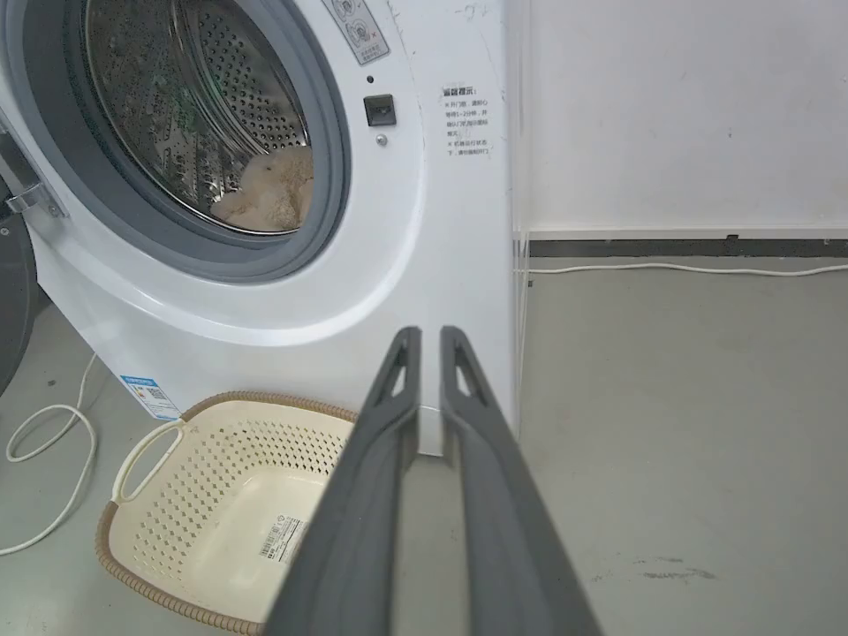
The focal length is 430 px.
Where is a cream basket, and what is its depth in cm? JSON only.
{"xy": [200, 535], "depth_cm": 58.0}
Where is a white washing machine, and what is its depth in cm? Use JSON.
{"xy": [122, 100], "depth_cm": 48.4}
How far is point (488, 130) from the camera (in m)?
0.301
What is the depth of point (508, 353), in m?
0.437
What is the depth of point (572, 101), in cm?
75.5
